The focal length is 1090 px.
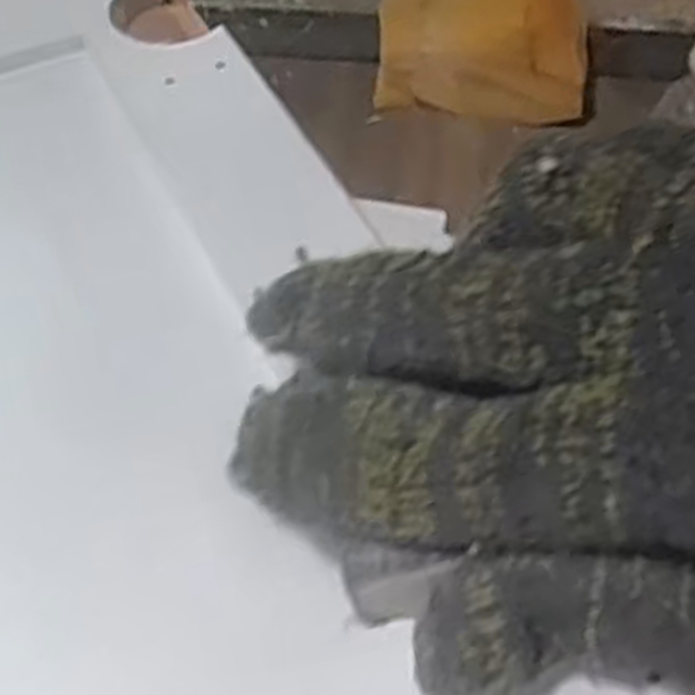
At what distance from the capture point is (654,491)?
152mm

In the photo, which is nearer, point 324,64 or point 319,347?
point 319,347

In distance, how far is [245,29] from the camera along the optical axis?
66.4 cm

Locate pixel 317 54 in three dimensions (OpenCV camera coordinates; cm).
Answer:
(-1.9, -18.1, 67.6)

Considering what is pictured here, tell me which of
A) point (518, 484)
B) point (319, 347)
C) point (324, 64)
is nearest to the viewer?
point (518, 484)

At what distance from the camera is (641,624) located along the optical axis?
167mm

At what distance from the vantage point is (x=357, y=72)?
0.668 metres

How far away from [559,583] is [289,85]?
0.541 metres

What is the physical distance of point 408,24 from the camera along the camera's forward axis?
0.600 metres

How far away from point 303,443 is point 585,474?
52mm

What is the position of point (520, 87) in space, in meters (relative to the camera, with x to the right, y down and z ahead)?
(0.095, -0.144, 0.604)

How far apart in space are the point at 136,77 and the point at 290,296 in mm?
126

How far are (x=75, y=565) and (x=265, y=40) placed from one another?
0.398 m

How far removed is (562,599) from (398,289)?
5.7 cm

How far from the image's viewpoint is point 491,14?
58.5 cm

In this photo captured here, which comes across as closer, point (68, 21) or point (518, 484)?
point (518, 484)

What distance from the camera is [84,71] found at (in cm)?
30.6

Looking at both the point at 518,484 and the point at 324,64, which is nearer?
the point at 518,484

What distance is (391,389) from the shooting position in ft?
0.607

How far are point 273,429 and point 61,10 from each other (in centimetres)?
18.7

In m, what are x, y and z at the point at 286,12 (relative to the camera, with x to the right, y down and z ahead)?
(-0.037, -0.202, 0.656)

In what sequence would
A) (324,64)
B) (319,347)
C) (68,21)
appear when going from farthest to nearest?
(324,64) > (68,21) > (319,347)

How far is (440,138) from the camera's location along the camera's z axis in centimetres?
63.9
